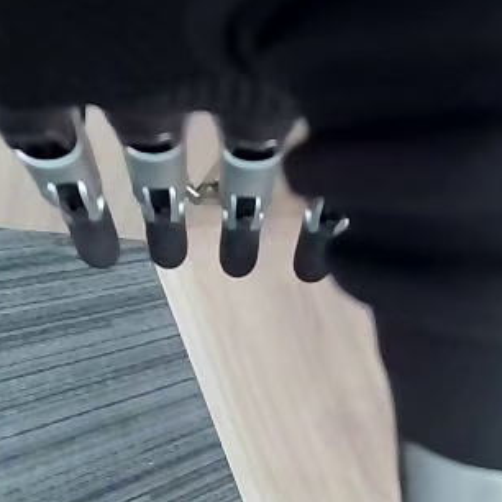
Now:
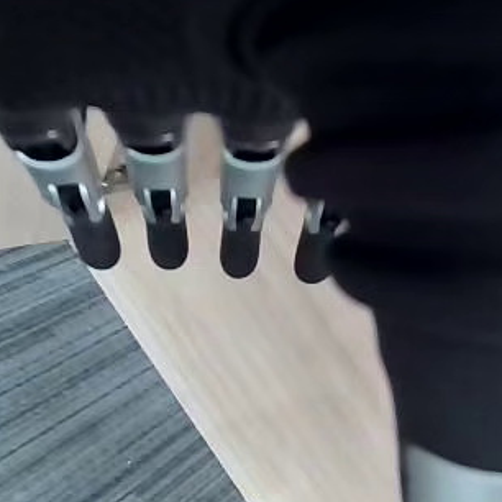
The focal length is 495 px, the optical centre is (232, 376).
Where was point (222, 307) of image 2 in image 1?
[275, 337]
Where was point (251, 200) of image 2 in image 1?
on the gripper
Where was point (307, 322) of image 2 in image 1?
[353, 371]
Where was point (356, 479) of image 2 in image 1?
out of view
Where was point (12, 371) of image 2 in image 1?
[65, 349]
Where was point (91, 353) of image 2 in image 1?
[140, 351]
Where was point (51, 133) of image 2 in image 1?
on the gripper
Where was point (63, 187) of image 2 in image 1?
on the gripper
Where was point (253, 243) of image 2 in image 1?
on the gripper
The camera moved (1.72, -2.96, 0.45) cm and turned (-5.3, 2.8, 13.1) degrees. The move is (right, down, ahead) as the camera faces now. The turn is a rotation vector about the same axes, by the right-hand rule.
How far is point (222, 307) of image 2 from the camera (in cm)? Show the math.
Match in image 1: (275, 337)
Lens distortion: small
Corrected for the turn = (275, 337) rotated by (5.3, -2.8, -13.1) degrees = (236, 285)
Parallax in y = 285 - 307 = -22 px
Pixels from centre = 285 - 376 = -91 px
Depth = (focal length * move down - pixels from centre * move ahead) / parallax = (495 * (-2.96) - (-91) * 0.45) / (-22) = (-1465.2 - (-40.95)) / (-22) = -1424.25 / (-22) = 64.7 cm
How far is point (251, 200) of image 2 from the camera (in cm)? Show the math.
Match in image 1: it moves with the camera, so can't triangulate
Depth ~ 13.5 cm
